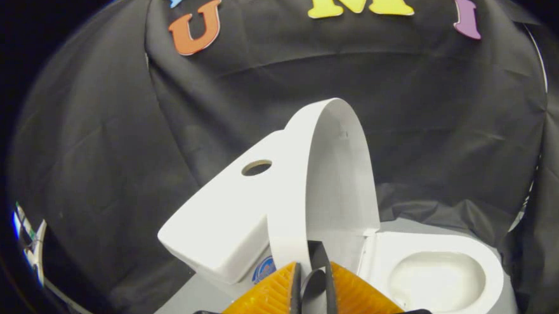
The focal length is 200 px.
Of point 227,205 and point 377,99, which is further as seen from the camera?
point 377,99

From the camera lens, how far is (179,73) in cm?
85.3

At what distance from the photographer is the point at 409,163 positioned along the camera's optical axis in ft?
2.717

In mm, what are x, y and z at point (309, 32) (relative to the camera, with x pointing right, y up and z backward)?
(82, 548, -623)

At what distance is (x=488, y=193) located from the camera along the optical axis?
607 mm

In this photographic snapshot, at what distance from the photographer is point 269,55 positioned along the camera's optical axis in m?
0.733

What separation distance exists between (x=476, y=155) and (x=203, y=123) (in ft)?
4.468

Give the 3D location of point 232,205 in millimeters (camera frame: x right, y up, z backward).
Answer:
(-54, -60, -219)

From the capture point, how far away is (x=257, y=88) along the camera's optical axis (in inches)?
33.13

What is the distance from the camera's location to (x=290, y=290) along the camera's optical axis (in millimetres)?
90

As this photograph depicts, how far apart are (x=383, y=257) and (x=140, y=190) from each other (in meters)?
1.092

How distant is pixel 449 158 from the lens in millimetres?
719

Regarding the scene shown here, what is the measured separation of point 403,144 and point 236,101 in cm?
79.0

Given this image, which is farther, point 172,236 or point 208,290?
point 208,290

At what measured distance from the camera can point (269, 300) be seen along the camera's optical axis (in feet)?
0.261

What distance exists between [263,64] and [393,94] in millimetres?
539

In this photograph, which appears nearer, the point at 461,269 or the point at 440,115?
the point at 461,269

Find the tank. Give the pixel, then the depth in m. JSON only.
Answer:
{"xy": [224, 219], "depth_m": 0.198}
